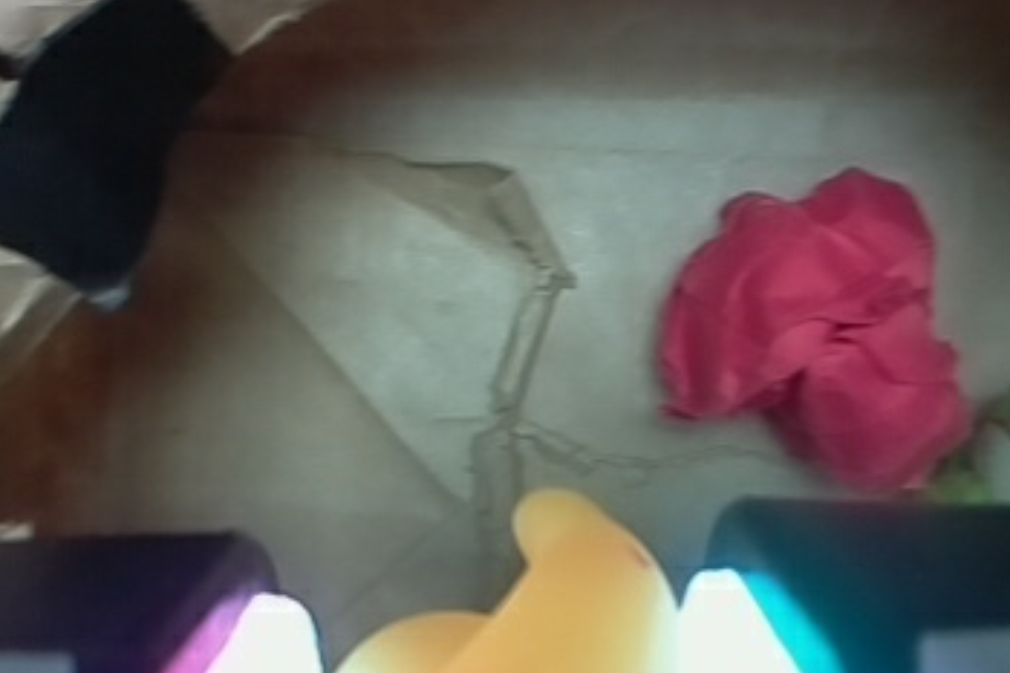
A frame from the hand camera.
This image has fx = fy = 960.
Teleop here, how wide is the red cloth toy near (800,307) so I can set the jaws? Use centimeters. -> Just about 4.6 cm.
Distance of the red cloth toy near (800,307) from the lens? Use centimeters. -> I'd say 14.9 cm.
